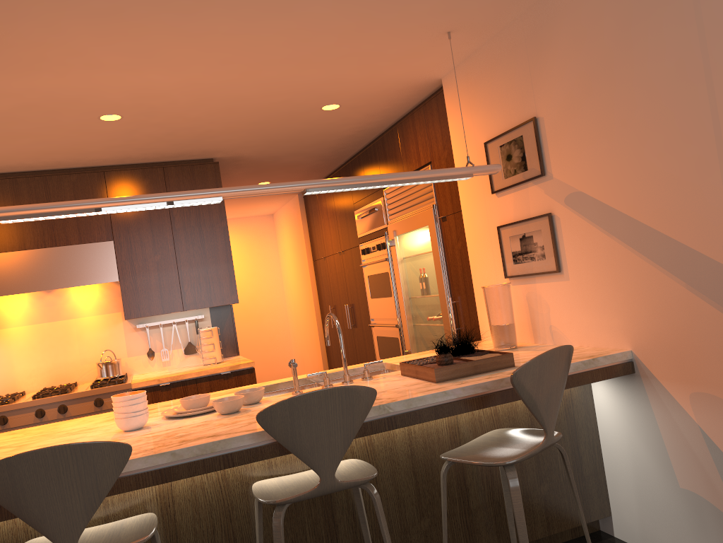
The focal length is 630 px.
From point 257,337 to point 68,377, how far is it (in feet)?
13.5

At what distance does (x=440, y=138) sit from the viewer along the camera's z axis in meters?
4.18

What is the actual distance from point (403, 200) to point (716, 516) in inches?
121

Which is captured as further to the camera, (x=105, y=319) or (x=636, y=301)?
(x=105, y=319)

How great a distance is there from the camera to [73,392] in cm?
451

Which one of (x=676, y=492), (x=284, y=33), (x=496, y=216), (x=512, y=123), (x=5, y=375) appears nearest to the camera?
(x=676, y=492)

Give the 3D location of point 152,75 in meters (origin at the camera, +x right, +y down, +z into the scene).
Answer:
(-1.07, -1.01, 3.22)

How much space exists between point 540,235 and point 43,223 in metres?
3.64

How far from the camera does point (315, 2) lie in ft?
8.80

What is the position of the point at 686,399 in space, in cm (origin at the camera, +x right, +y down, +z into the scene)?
(129, 50, 248)

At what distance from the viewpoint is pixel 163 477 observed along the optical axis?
2070 mm

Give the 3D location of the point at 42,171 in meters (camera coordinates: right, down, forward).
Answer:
(-2.43, -0.76, 4.77)

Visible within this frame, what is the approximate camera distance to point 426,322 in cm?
478

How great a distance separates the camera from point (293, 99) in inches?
156

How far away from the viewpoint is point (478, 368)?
8.81 feet

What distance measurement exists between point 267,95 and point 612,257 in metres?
2.22

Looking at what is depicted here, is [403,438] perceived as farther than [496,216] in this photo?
No

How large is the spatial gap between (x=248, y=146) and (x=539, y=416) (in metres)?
3.49

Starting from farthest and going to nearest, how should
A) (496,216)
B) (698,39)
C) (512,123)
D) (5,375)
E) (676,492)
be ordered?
(5,375) → (496,216) → (512,123) → (676,492) → (698,39)

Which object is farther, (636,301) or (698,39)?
(636,301)

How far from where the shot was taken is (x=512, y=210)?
3.43 metres

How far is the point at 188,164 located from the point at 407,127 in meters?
1.82

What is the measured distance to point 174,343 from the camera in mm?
5248
